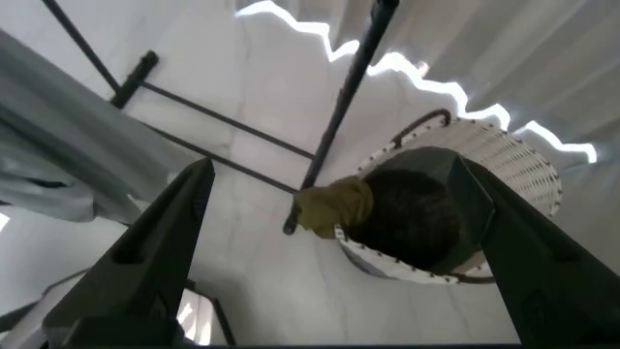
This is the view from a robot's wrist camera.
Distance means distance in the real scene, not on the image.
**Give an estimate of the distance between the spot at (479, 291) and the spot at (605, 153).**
Straight line: 73.1 centimetres.

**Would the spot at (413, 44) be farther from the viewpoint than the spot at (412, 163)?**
Yes.

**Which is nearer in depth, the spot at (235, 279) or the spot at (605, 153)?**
Closer: the spot at (235, 279)

